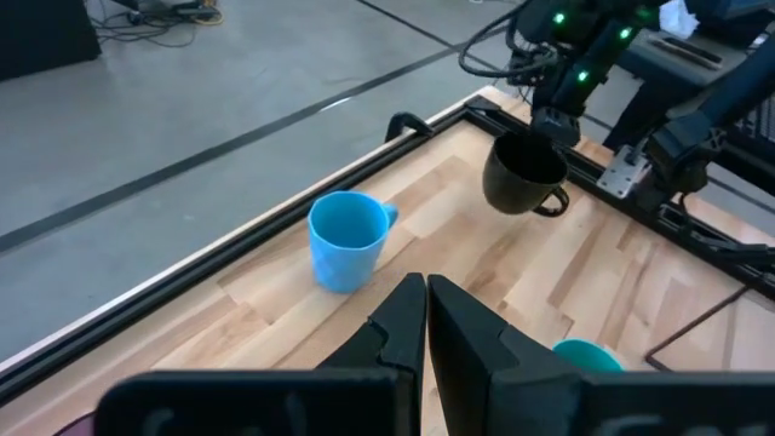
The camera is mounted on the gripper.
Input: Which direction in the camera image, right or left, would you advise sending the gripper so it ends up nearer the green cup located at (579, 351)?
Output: Right
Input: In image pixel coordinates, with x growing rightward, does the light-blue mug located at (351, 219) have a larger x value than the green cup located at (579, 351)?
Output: No
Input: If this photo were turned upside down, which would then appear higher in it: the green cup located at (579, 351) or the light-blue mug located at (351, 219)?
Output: The green cup
